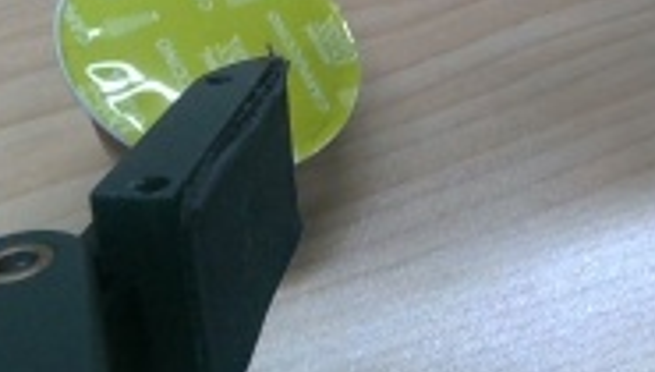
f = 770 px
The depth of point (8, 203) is 17.3 cm.
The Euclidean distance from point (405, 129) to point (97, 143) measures 6.7 cm.
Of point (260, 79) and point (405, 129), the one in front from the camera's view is point (260, 79).
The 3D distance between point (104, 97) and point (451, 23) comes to 8.6 cm.
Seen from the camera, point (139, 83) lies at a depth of 13.4 cm.
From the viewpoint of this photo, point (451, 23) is 18.2 cm away.
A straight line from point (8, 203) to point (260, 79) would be 9.2 cm long.
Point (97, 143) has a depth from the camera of 17.8 cm.
